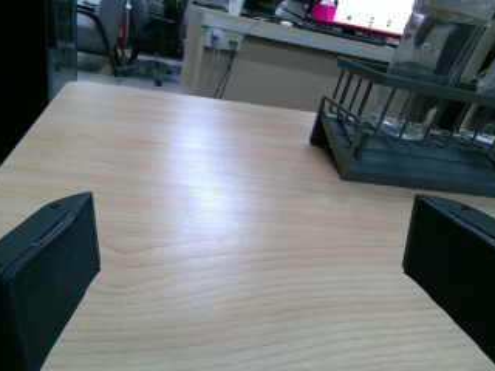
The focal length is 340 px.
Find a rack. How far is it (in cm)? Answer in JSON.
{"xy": [446, 161], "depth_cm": 37.1}
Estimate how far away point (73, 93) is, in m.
0.411
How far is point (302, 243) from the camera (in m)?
0.227
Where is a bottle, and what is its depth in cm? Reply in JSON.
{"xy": [446, 25], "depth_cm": 28.5}
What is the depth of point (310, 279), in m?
0.197
